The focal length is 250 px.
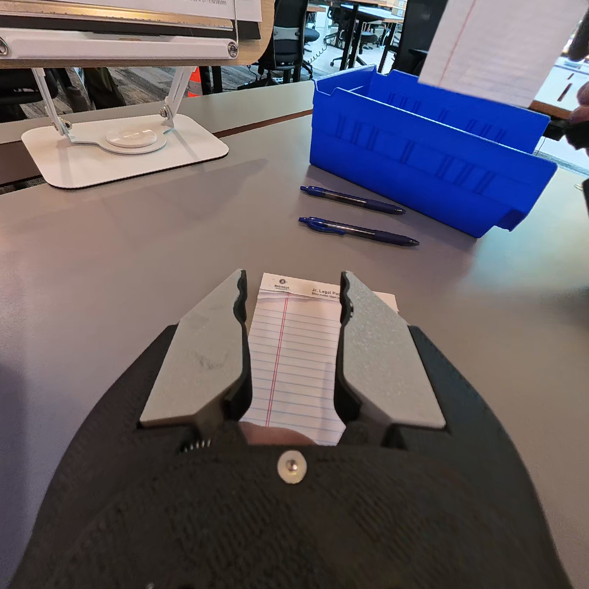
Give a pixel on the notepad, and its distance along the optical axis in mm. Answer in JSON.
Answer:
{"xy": [294, 357], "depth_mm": 189}

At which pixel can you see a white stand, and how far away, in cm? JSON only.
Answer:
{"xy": [124, 149], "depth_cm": 32.3}

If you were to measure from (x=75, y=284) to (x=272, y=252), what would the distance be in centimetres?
16.9

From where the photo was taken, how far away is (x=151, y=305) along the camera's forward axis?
200mm

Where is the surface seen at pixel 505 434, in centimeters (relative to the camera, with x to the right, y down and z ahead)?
(5.0, 3.3, 5.9)

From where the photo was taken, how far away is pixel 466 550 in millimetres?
40

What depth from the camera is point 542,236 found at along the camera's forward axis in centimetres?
34.7

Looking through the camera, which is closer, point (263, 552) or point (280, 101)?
point (263, 552)

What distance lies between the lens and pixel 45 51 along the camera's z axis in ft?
0.601

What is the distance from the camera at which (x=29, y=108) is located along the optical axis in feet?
6.415

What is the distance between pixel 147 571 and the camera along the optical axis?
0.038m

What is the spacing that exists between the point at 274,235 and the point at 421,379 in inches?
8.98

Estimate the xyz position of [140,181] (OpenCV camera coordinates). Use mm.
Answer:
(-187, -138, 301)

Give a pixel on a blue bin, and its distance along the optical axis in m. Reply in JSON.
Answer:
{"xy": [430, 165], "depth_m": 0.293}

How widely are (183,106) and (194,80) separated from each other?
1.383 metres

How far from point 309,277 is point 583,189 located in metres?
0.326

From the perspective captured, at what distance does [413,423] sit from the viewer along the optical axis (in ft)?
0.202

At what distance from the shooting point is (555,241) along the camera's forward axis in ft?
1.132

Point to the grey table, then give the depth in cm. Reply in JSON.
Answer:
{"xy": [127, 255], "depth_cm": 22.8}

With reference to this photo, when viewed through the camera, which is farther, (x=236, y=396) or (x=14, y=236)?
(x=14, y=236)

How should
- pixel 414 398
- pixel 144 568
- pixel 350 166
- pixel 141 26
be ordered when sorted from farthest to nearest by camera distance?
1. pixel 350 166
2. pixel 141 26
3. pixel 414 398
4. pixel 144 568
